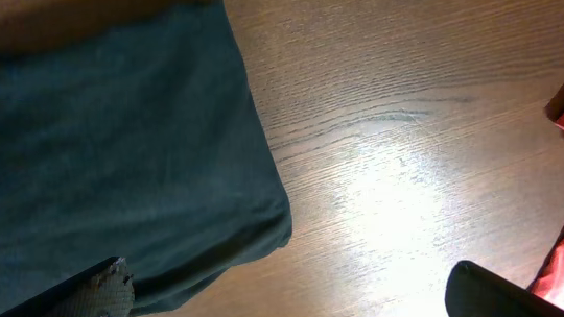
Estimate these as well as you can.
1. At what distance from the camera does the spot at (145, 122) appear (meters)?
approximately 0.223 meters
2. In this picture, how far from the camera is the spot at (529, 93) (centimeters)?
approximately 28.1 centimeters
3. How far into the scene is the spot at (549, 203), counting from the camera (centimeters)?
approximately 34.3 centimeters
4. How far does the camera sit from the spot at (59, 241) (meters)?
approximately 0.244 meters
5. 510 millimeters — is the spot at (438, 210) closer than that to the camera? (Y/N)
Y
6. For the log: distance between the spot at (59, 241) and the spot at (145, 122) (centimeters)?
approximately 11.0 centimeters
